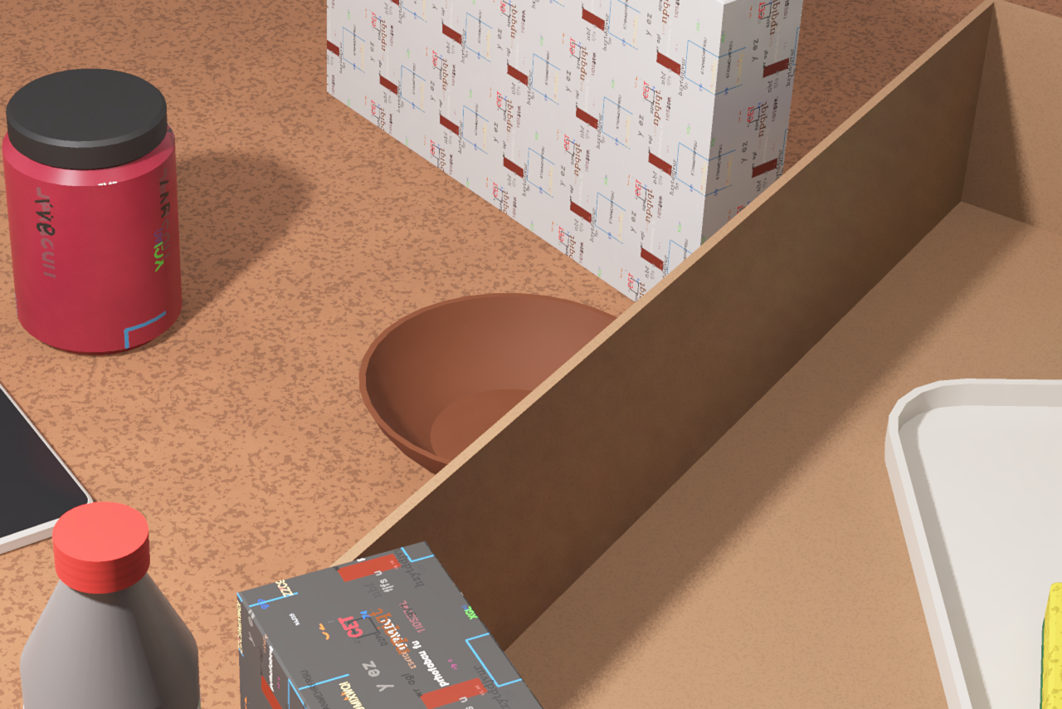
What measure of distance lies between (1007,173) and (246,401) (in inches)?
16.65

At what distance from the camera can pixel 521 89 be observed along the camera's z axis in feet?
4.050

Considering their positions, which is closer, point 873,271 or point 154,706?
point 154,706

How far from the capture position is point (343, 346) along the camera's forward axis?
1179 mm

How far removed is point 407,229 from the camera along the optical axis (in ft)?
4.159

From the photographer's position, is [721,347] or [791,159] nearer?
[721,347]

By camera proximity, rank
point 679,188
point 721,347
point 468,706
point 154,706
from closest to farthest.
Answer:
point 468,706
point 154,706
point 721,347
point 679,188

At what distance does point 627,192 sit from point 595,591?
240 millimetres

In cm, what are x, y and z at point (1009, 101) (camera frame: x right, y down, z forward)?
(24.5, -12.9, 126.5)

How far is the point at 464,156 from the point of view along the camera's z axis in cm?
129.5

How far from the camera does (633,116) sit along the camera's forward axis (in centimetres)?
117.1

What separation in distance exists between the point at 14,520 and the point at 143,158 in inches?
7.05

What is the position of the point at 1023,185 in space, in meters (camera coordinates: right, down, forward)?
(0.256, -0.088, 1.284)

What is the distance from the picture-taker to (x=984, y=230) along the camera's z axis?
4.220 ft

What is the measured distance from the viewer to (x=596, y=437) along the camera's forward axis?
1006 millimetres

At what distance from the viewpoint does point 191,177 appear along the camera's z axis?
130.1cm

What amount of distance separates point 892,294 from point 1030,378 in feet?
0.297

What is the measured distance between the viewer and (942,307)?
1224 mm

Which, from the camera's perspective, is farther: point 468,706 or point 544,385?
point 544,385

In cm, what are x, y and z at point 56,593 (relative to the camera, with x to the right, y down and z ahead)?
(-15.2, 7.6, 79.0)

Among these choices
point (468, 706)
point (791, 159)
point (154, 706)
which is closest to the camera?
point (468, 706)

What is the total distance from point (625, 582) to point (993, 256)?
13.11 inches

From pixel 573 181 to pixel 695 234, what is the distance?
0.089m
